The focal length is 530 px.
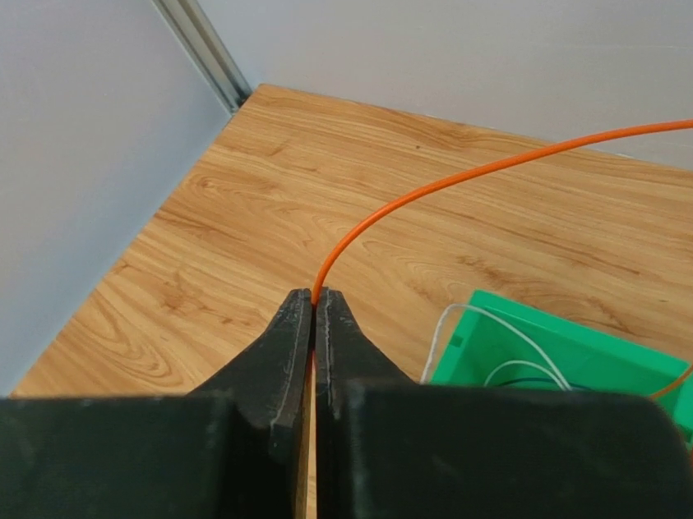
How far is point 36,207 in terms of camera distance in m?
0.513

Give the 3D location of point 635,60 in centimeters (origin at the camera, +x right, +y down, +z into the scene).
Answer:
(18.6, -12.9, 34.8)

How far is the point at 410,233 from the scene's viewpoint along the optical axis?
1.485 ft

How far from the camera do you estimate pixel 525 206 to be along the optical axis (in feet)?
1.411

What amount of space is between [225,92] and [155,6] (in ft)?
0.431

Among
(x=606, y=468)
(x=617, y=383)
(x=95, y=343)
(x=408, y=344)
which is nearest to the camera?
(x=606, y=468)

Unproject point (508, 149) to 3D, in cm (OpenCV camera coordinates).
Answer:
(13.9, -9.6, 46.4)

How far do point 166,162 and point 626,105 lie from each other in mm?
475

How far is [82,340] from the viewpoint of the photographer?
51.5 centimetres

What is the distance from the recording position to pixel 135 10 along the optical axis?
53.3cm

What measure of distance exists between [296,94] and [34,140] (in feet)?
0.922

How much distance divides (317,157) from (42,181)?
0.279 m

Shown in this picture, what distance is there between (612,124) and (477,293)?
19.1 cm

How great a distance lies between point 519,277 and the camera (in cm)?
40.1

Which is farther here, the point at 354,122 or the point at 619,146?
the point at 354,122

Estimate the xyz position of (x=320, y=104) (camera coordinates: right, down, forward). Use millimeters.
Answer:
(-30, -171, 579)

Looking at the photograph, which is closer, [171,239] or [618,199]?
[618,199]

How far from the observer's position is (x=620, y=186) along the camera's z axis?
0.413m

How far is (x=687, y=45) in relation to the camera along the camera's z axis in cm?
32.2

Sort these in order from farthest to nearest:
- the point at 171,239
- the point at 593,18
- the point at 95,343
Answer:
1. the point at 171,239
2. the point at 95,343
3. the point at 593,18

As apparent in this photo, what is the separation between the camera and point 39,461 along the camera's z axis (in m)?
0.031

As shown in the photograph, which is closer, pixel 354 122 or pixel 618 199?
pixel 618 199

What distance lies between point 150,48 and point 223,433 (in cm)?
61.4
